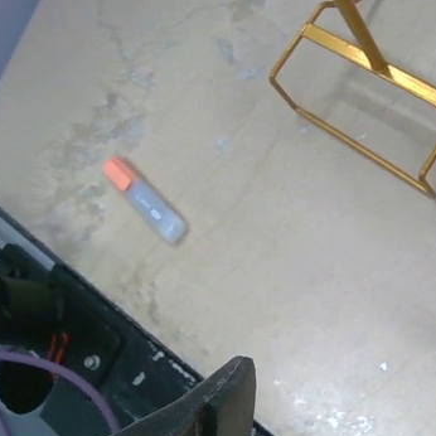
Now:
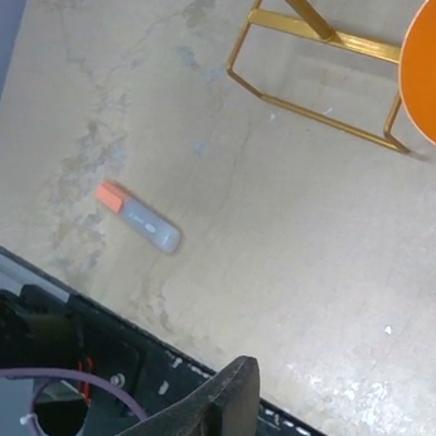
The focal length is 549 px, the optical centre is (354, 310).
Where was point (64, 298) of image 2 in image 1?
[49, 266]
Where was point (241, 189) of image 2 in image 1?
[257, 195]
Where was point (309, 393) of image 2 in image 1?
[291, 413]
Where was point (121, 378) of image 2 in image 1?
[96, 360]
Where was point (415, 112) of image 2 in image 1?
out of view
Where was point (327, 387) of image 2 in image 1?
[310, 410]
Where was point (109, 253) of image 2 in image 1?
[105, 230]
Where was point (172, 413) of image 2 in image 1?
on the gripper
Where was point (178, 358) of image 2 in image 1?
[160, 351]
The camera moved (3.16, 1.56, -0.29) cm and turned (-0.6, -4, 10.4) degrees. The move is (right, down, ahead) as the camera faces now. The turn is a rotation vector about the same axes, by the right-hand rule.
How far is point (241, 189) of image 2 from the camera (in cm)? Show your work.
In image 1: (257, 195)
Lens distortion: small
Without the rotation = (257, 195) rotated by (0.6, 4, -10.4) degrees = (276, 206)
Parallax in x = 276 − 241 = 35 px
Pixels from centre = 276 − 354 = -78 px
Depth = (focal length × move right − pixels from centre × move ahead) ÷ parallax = (549 × 3.16 − (-78) × (-0.29)) ÷ 35 = (1734.84 − 22.62) ÷ 35 = 1712.22 ÷ 35 = 48.9 cm
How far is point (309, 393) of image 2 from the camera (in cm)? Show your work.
In image 1: (291, 413)
Lens distortion: small
Without the rotation = (291, 413) rotated by (0.6, 4, -10.4) degrees = (348, 413)
Parallax in x = 348 − 309 = 39 px
Pixels from centre = 348 − 354 = -6 px
Depth = (focal length × move right − pixels from centre × move ahead) ÷ parallax = (549 × 3.16 − (-6) × (-0.29)) ÷ 39 = (1734.84 − 1.74) ÷ 39 = 1733.1 ÷ 39 = 44.4 cm
